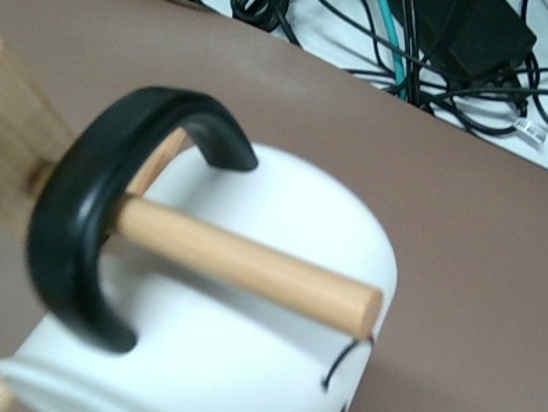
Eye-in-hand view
Prompt: Give an estimate of the distance between the spot at (x=85, y=156) and the cup seen at (x=248, y=377).
A: 1.2 inches
B: 2.5 inches
C: 5.0 inches
Response: B

Prompt: please estimate depth for the cup seen at (x=248, y=377)
A: 10.8 inches
B: 5.1 inches
C: 2.5 inches
Response: B

Prompt: In this picture, how far from the camera is the spot at (x=85, y=156)?
A: 2.9 inches
B: 6.7 inches
C: 4.4 inches
Response: C

